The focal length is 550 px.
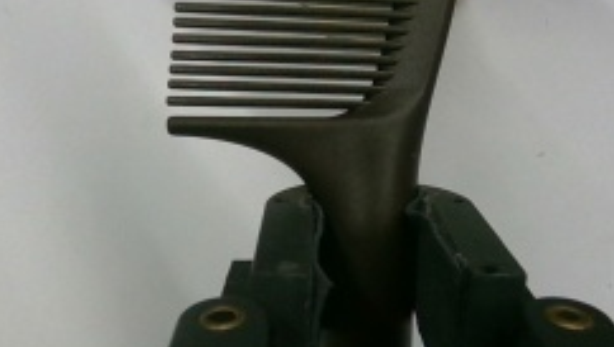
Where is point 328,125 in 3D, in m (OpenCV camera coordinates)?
(0.004, -0.008, 0.092)

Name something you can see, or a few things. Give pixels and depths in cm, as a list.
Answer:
- dark comb [359, 87]: 9.3 cm

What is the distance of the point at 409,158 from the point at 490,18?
187 mm

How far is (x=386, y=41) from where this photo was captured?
0.305 feet

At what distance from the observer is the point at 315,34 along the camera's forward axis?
0.09 metres

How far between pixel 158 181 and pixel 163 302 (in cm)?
4.6

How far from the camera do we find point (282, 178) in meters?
0.21

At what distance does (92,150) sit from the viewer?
8.26 inches

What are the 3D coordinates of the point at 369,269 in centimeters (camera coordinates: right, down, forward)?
(1.1, 1.6, 9.2)

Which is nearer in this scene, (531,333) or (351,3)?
(531,333)

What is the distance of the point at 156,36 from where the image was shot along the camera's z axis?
0.23 metres

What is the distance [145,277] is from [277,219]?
0.12m

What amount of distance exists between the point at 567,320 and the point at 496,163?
16.4 centimetres

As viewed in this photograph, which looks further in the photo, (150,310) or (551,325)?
(150,310)

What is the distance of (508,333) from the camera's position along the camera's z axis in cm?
7.1

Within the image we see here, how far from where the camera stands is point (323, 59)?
0.09 m

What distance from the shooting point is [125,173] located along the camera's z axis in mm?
207

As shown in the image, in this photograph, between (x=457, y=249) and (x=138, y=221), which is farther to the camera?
(x=138, y=221)
